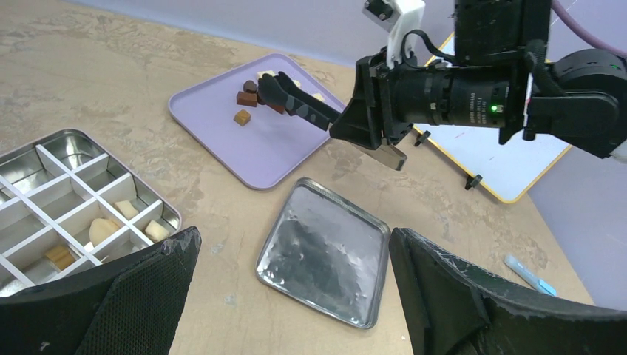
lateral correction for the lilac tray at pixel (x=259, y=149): left
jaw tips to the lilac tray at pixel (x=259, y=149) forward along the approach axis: 31.4 cm
